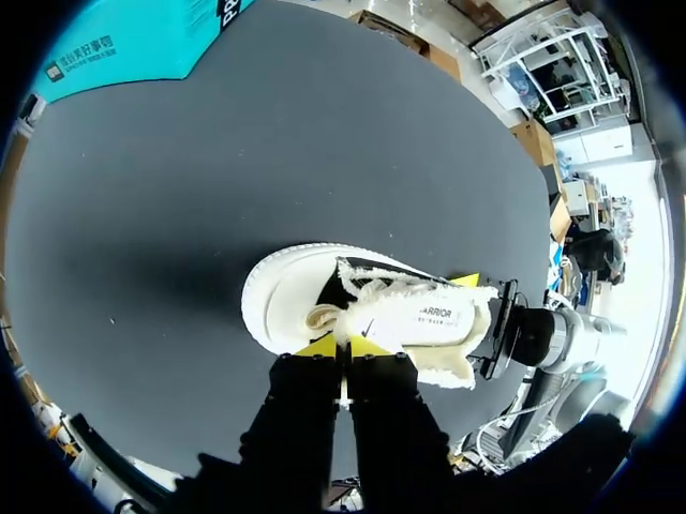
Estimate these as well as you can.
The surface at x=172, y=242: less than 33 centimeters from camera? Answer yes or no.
yes
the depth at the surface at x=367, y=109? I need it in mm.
217
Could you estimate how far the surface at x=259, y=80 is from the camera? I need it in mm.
172
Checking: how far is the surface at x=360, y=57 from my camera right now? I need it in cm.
22
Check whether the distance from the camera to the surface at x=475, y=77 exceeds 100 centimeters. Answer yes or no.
yes
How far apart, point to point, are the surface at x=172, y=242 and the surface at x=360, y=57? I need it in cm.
31
